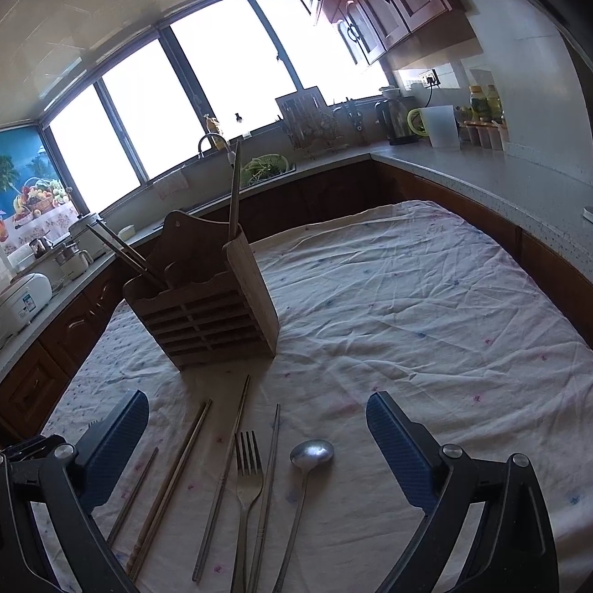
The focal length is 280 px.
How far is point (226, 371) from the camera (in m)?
0.330
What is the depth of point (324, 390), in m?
0.253
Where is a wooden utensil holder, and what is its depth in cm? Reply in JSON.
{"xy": [215, 314], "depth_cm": 29.9}
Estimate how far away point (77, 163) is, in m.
1.792
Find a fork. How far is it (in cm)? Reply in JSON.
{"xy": [246, 451], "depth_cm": 22.2}
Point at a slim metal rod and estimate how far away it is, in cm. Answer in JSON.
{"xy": [208, 540], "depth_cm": 16.6}
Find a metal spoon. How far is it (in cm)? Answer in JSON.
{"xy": [307, 455], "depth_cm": 20.1}
